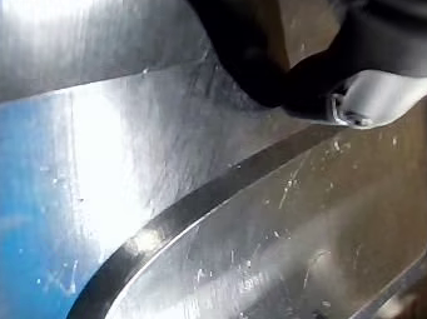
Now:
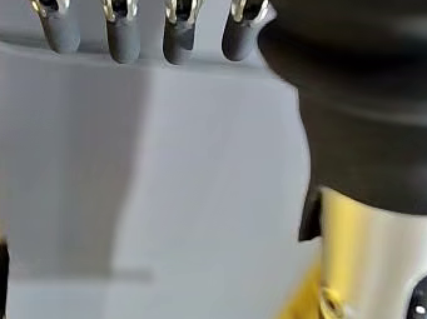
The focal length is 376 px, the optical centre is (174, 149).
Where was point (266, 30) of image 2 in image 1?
on the gripper
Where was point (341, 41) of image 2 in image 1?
on the gripper
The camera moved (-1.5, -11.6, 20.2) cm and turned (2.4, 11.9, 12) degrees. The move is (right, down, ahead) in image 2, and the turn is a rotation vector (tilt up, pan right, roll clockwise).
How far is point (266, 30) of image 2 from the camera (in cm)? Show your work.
Same point in image 1: it moves with the camera, so can't triangulate
Estimated depth ≈ 7.0 cm
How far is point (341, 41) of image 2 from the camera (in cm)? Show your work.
Same point in image 1: it moves with the camera, so can't triangulate
Estimated depth ≈ 5.5 cm
